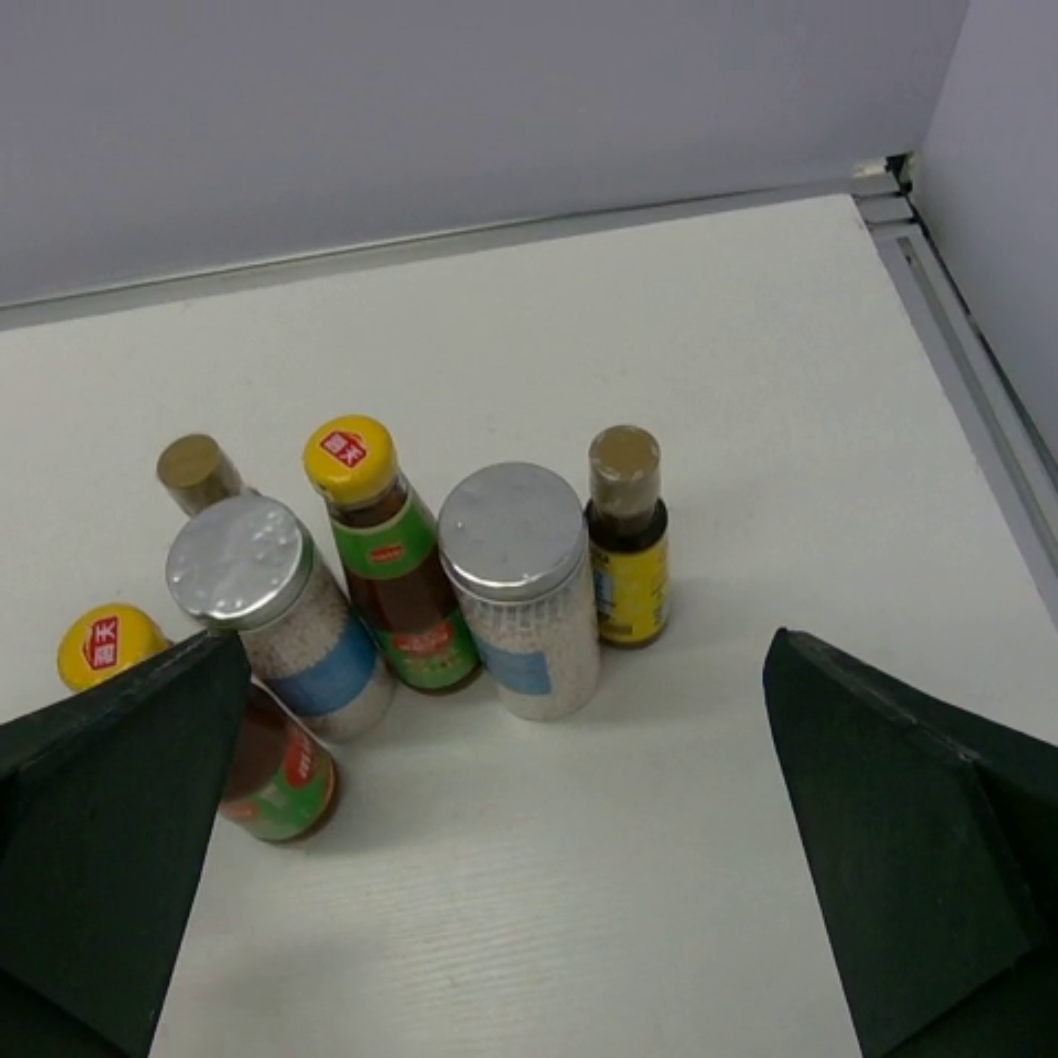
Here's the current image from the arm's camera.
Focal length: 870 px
Quick check: width of the silver-lidded jar at (514, 545)? roughly 5.3 cm
Calculate the distance from the silver-lidded jar at (514, 545) to the yellow-capped sauce bottle at (283, 776). roughly 14.7 cm
Guess how far the yellow-capped sauce bottle at (283, 776) is from the lens. roughly 37.1 cm
Range to the silver-lidded jar at (514, 545)? roughly 32.8 cm
